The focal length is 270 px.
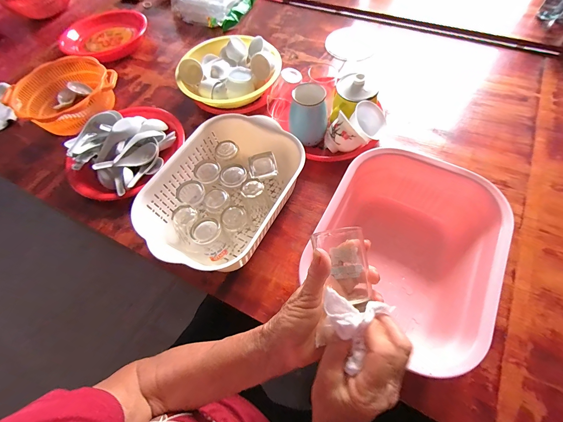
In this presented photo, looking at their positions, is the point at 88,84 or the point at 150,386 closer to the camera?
the point at 150,386

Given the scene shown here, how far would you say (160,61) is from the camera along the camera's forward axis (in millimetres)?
793

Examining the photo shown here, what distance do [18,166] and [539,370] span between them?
3.690 ft

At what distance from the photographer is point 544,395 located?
36.8cm

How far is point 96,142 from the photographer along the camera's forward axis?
1.877 ft

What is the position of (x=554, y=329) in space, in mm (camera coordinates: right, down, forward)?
(412, 178, 404)

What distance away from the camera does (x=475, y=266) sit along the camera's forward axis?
379 mm

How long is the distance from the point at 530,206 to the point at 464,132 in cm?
19.7

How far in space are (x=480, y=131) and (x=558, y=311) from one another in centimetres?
37.0

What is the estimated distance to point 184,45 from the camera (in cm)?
85.2

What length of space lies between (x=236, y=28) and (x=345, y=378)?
38.95 inches

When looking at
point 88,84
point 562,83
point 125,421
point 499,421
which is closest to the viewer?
point 125,421

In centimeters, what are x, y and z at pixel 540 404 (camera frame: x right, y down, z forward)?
(35.3, 26.3, 36.4)

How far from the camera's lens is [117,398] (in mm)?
267

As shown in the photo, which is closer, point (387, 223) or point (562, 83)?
point (387, 223)

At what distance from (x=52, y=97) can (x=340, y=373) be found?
980 millimetres

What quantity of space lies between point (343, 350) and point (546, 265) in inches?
17.21

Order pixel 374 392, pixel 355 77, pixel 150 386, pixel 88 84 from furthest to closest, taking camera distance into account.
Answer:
pixel 88 84 → pixel 355 77 → pixel 150 386 → pixel 374 392

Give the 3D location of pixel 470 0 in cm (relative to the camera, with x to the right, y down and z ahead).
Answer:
(66.5, -74.2, 94.5)

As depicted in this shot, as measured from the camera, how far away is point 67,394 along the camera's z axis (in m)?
0.255

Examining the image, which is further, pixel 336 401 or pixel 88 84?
pixel 88 84

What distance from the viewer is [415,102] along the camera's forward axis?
0.650 meters

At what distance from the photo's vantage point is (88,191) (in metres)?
0.576
